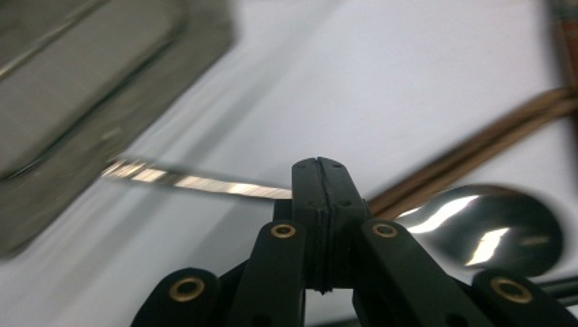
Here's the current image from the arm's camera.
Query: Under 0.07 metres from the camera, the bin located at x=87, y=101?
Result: No.
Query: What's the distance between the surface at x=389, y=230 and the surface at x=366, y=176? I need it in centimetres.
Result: Best guess: 6.7 centimetres.
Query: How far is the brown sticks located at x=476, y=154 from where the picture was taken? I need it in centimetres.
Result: 13.9 centimetres.
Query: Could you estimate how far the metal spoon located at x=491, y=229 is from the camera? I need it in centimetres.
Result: It's roughly 11.3 centimetres from the lens.
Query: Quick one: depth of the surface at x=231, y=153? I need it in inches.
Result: 5.4 inches from the camera.
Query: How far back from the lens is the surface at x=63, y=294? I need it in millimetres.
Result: It's about 116 millimetres away.
